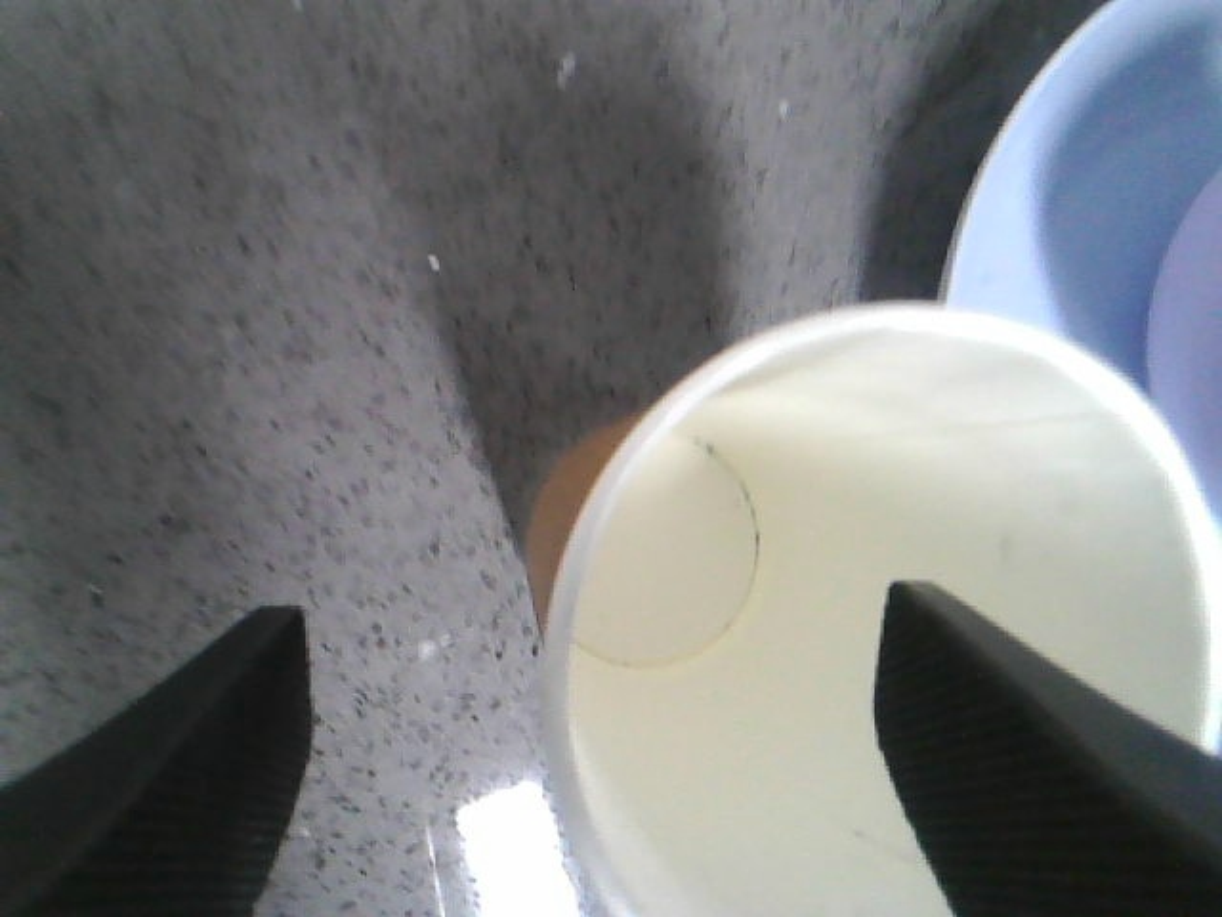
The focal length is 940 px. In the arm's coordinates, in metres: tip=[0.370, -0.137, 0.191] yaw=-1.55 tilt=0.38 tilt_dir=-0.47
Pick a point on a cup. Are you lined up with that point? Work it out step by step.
Cup: pixel (915, 495)
Spot straight below the gripper: (490, 518)
Gap right in the image ~ 0.063 m
Gap up in the image ~ 0.016 m
Image right, in the arm's axes = (cos(yaw), sin(yaw)) = (cos(-1.55), sin(-1.55)) = (0.021, -1.000)
Image up, in the arm's axes = (-sin(yaw), cos(yaw)) = (1.000, 0.021)
Move = gap right * image right + gap up * image up = 0.063 * (0.021, -1.000) + 0.016 * (1.000, 0.021) = (0.017, -0.063) m
New position = tip + move = (0.370, -0.137) + (0.017, -0.063) = (0.387, -0.200) m
Length of the move = sqrt(0.017**2 + (-0.063)**2) = 0.065 m
Lined up (within 0.02 m)? 0.065 >= 0.02, so no
